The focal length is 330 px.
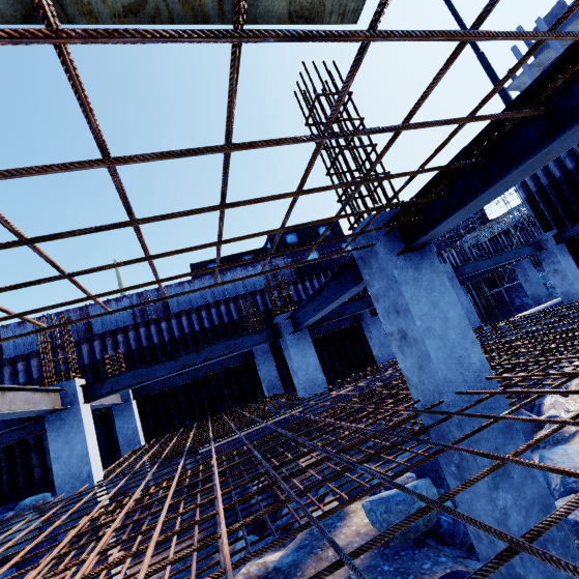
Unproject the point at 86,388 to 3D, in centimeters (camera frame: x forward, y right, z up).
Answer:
(709, -422, -206)

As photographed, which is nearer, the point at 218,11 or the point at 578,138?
the point at 218,11

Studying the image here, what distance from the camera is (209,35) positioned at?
87 cm

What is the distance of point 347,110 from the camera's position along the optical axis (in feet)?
13.9

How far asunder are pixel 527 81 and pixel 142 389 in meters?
67.3

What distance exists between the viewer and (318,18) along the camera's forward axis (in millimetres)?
1120

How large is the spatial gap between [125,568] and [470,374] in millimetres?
3883

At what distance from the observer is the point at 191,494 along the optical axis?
10.7ft

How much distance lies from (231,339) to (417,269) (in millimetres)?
5512

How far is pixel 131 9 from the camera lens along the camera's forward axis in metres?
0.92

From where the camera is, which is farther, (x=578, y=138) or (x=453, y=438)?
(x=453, y=438)

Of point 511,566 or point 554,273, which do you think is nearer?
point 511,566

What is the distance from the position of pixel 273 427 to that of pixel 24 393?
4.03 m

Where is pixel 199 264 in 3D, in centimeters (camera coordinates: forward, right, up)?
(2576, -693, 197)

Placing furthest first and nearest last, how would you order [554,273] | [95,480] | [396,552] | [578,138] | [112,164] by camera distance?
[554,273]
[95,480]
[396,552]
[578,138]
[112,164]

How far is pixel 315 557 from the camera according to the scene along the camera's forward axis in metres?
5.78

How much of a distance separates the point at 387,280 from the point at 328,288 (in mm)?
2149

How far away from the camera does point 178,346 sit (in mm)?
16645

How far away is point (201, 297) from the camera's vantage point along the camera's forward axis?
2007cm

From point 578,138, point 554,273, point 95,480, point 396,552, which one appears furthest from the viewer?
point 554,273

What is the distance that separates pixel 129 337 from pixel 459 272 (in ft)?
47.9

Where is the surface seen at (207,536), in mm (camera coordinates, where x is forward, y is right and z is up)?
(3498, -831, -2516)
